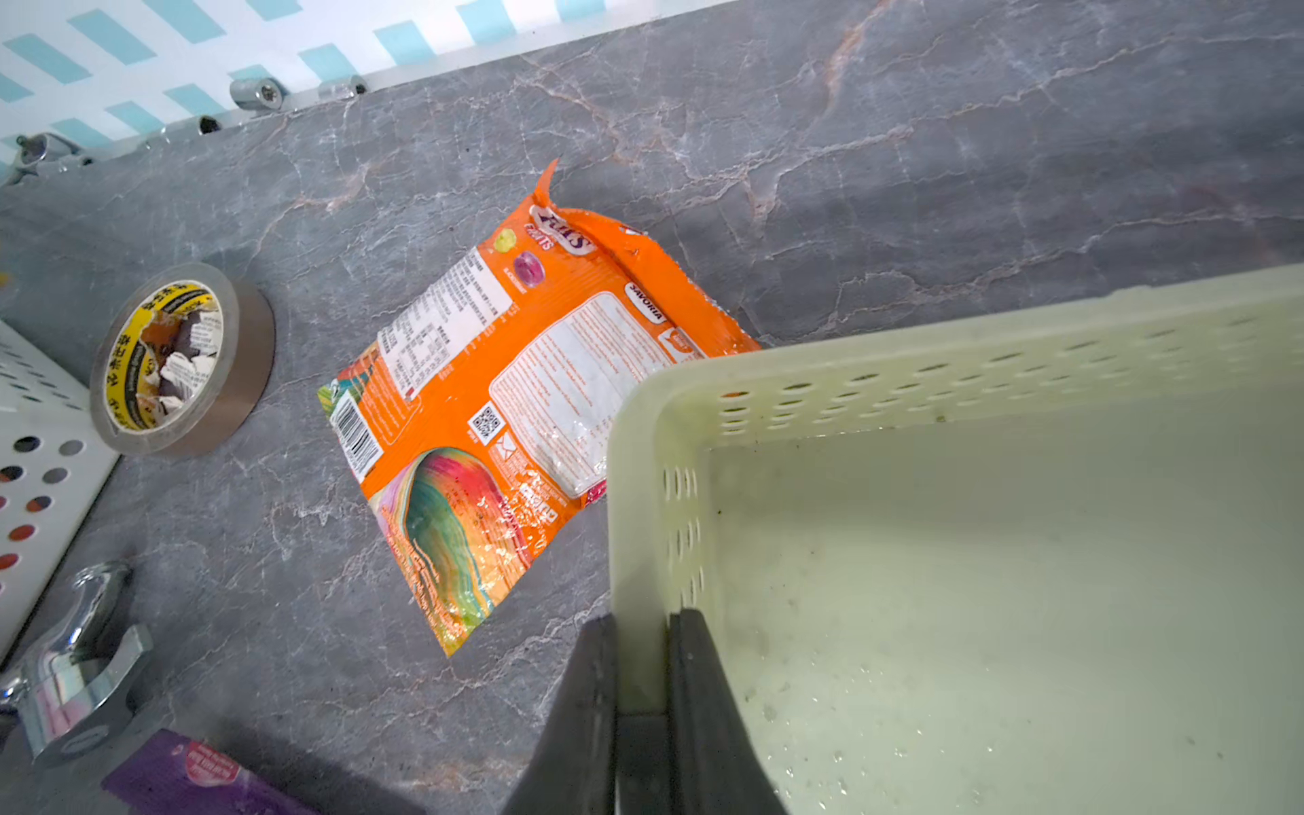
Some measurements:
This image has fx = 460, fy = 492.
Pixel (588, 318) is 3.0 cm above the table.
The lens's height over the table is 18.9 cm.
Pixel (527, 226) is 2.3 cm above the table.
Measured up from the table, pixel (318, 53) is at 0.0 cm.
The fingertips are 8.7 cm off the table.
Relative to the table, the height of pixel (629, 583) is 9.5 cm.
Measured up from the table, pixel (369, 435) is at 2.6 cm.
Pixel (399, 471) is 2.8 cm above the table.
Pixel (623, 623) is 9.7 cm above the table.
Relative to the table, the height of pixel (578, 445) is 2.9 cm.
